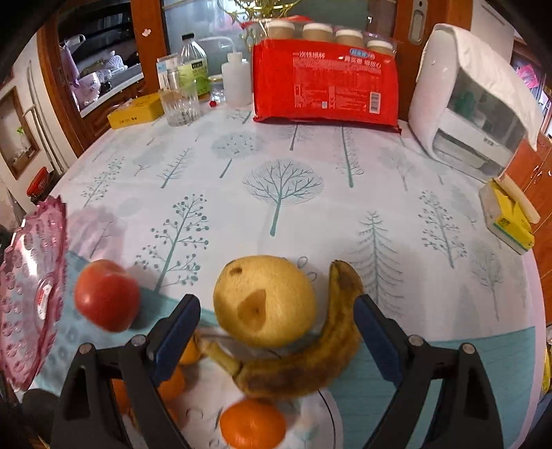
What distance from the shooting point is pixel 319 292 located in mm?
181

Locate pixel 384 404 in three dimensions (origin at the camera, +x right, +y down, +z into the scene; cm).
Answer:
(9.3, 14.4, 12.1)

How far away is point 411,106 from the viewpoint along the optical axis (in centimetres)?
32.9

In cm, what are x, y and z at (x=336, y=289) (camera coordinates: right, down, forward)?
(4.7, 4.1, 15.9)

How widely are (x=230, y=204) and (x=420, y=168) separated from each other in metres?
0.320

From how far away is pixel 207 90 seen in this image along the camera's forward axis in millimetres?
411

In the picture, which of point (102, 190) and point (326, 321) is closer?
point (326, 321)

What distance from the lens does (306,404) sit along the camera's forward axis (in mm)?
128

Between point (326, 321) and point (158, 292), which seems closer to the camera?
point (326, 321)

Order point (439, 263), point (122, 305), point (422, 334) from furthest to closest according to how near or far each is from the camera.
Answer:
point (439, 263) > point (422, 334) > point (122, 305)

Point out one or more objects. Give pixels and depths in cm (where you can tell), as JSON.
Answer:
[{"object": "red package", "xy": [324, 90], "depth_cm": 28.8}, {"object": "apple", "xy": [105, 299], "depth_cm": 11.8}, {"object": "white appliance", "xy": [476, 97]}, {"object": "pear", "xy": [264, 301], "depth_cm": 12.4}, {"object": "yellow box", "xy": [135, 112], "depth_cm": 37.0}, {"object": "glass", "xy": [179, 104]}]

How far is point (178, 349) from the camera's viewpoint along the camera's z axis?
0.081 m

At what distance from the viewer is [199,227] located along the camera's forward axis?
219 mm

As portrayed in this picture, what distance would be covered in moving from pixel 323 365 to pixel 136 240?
0.752 feet

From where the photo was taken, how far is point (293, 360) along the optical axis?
0.418 ft

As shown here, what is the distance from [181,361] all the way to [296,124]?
38.9 cm

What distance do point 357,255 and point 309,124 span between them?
27.1 centimetres

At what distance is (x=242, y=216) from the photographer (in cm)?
22.7
